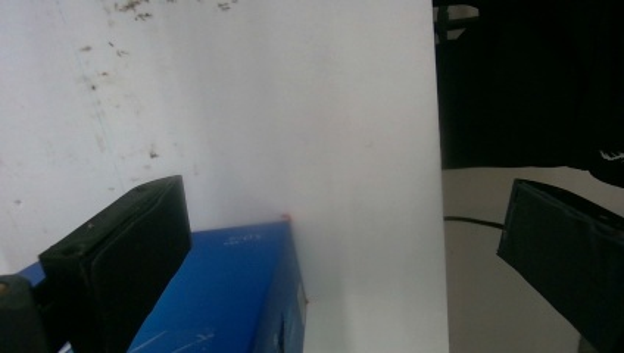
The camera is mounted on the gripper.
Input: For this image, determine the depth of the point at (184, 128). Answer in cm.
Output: 28.6
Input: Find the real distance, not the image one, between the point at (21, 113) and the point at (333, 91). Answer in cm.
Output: 28.5
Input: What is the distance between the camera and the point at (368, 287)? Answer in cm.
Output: 32.4
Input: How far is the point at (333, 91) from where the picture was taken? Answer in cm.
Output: 27.1
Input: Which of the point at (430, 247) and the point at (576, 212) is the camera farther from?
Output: point at (430, 247)
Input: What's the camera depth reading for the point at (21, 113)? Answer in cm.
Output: 29.0
